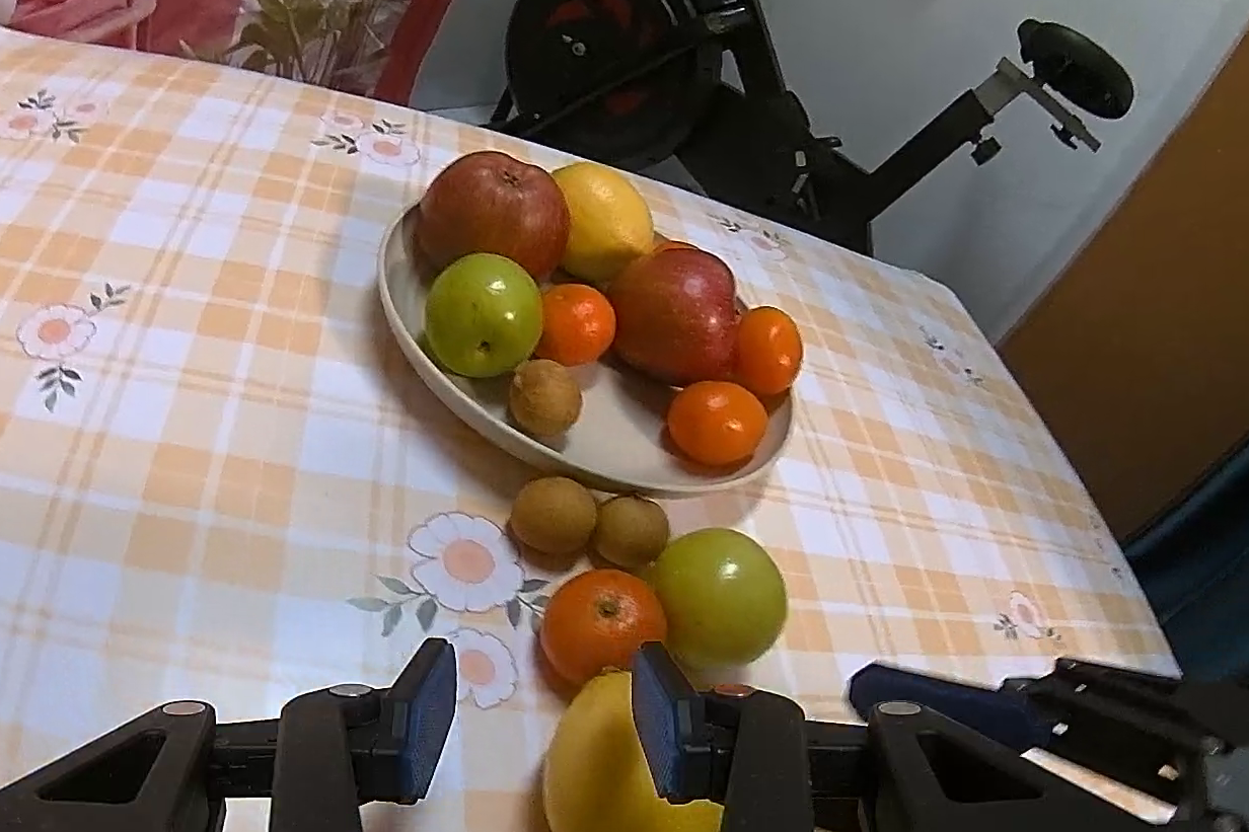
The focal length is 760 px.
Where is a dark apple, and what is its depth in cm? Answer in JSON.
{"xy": [492, 201], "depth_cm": 29.2}
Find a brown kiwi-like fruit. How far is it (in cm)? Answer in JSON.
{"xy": [554, 512], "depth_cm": 24.7}
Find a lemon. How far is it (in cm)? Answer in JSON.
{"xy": [604, 810], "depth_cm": 16.2}
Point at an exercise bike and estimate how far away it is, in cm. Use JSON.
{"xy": [620, 36], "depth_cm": 121.5}
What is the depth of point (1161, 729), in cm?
13.7
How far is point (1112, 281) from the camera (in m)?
0.675
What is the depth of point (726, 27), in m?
1.088
